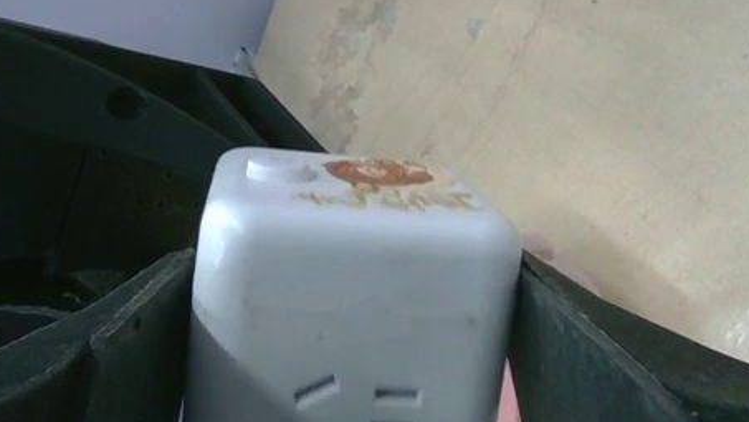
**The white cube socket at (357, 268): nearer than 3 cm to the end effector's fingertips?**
no

